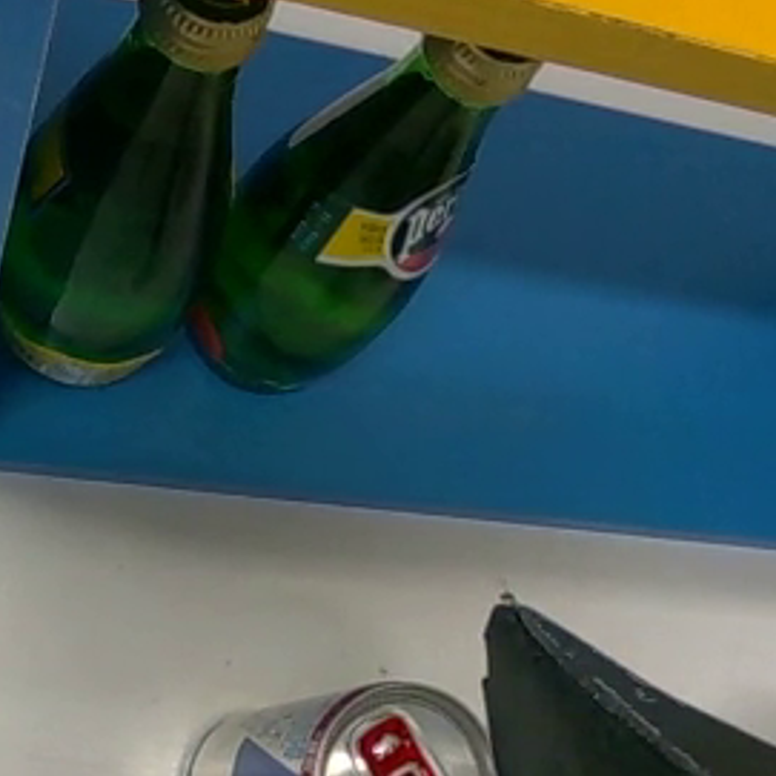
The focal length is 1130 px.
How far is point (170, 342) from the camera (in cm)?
41.4
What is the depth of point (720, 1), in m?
0.168
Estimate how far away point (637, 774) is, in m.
0.093
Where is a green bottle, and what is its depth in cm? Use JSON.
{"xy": [342, 219], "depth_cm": 31.3}
